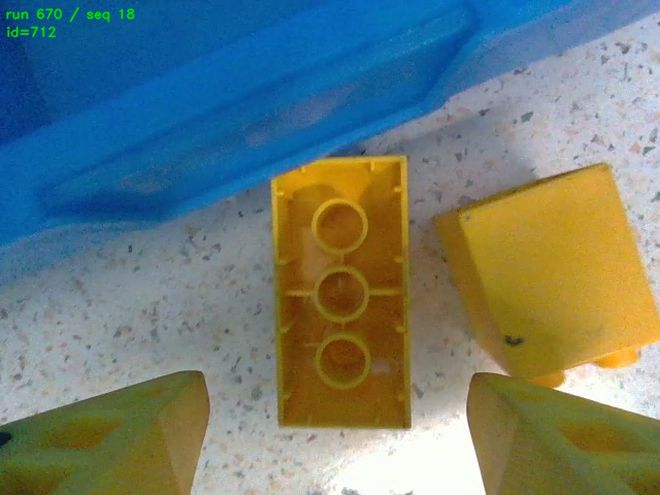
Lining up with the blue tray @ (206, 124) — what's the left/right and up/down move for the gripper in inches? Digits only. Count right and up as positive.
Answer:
-0.8, 2.4
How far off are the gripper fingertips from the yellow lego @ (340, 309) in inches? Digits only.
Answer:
0.8
